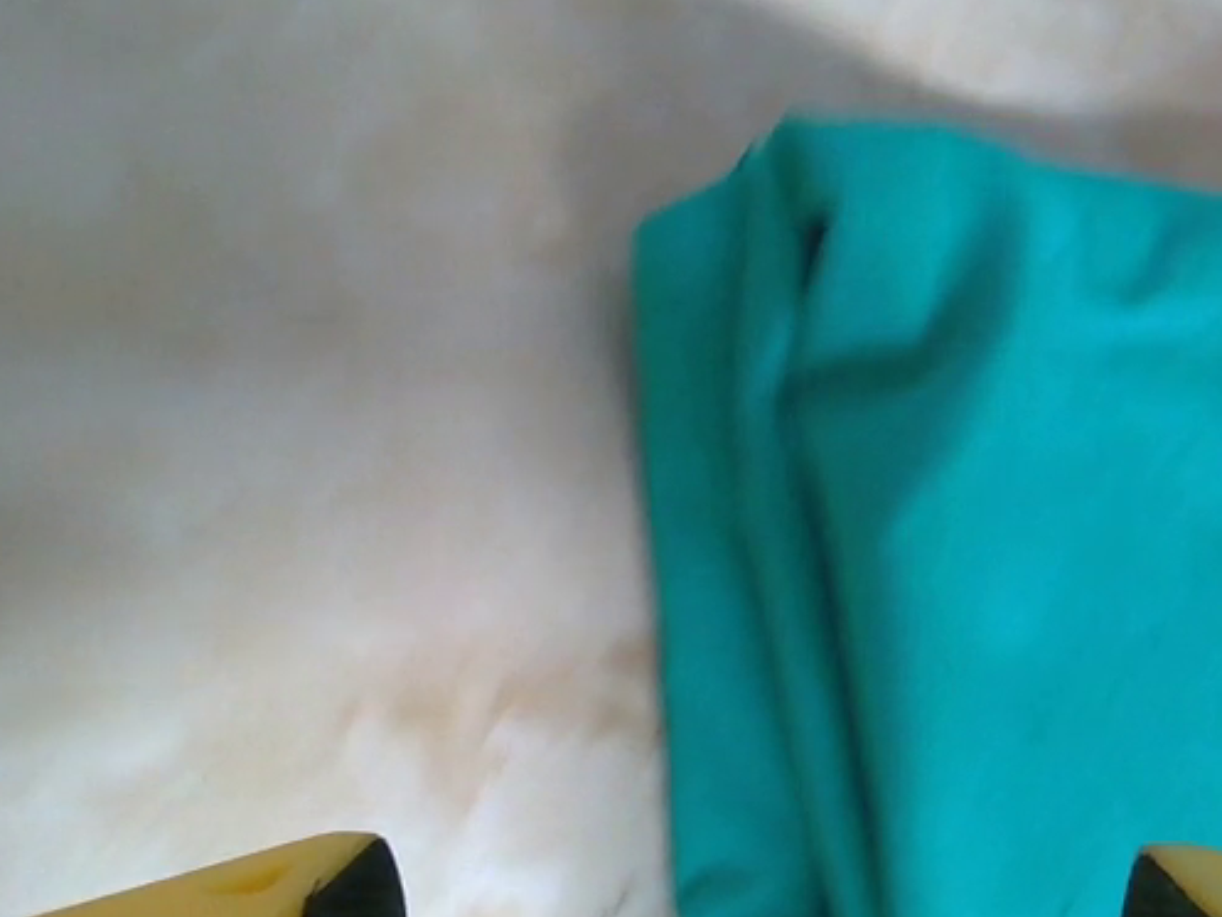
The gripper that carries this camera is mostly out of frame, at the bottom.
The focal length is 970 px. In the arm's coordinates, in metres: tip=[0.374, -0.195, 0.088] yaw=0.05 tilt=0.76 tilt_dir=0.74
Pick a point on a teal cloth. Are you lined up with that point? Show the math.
Teal cloth: pixel (908, 544)
Where the gripper would land, going straight down: (485, 747)
Gap right in the picture ≈ 0.048 m
Gap up in the picture ≈ 0.033 m
Picture right, in the arm's axes = (cos(yaw), sin(yaw)) = (cos(0.05), sin(0.05)) = (0.999, 0.050)
Picture up, in the arm's axes = (-sin(yaw), cos(yaw)) = (-0.050, 0.999)
Move = gap right × picture right + gap up × picture up = 0.048 × (0.999, 0.050) + 0.033 × (-0.050, 0.999) = (0.046, 0.035) m
New position = tip + move = (0.374, -0.195) + (0.046, 0.035) = (0.420, -0.160) m
Length of the move = √(0.046² + 0.035²) = 0.058 m
Lined up (within 0.02 m)? 0.058 ≥ 0.02, so no
